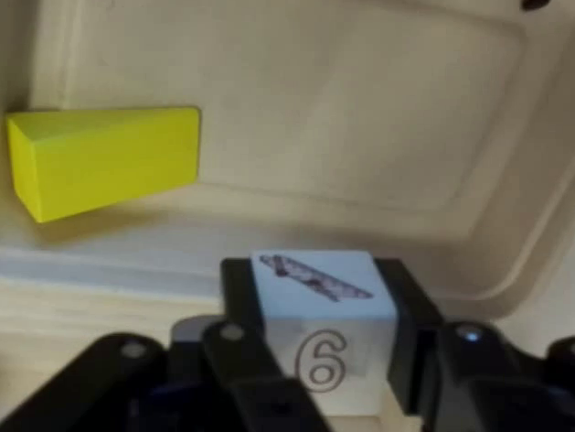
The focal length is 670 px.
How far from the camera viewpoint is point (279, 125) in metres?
0.247

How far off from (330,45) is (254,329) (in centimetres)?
13.6

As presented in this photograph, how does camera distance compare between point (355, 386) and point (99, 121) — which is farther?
point (99, 121)

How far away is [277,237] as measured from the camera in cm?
26.9

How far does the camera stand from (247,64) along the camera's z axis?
23.1cm

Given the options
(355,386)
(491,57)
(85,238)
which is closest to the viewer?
(355,386)

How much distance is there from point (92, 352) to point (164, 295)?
0.119m

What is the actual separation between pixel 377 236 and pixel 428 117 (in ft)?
0.172

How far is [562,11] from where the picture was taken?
0.832 feet

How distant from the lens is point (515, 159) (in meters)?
0.279

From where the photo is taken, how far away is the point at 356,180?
26.9 centimetres

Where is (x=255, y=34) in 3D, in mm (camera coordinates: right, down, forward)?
(-11, -61, 227)

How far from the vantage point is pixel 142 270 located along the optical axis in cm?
23.4

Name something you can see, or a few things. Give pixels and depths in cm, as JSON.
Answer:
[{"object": "tray", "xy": [311, 70], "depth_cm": 24.0}, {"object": "wedge", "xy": [111, 160], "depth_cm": 21.5}, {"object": "held cube", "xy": [326, 334], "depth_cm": 14.5}]

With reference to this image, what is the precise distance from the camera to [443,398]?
122 mm

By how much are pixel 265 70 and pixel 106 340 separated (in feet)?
0.457

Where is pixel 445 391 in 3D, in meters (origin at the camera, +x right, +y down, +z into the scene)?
(0.027, 0.030, 0.121)

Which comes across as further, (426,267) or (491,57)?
(426,267)
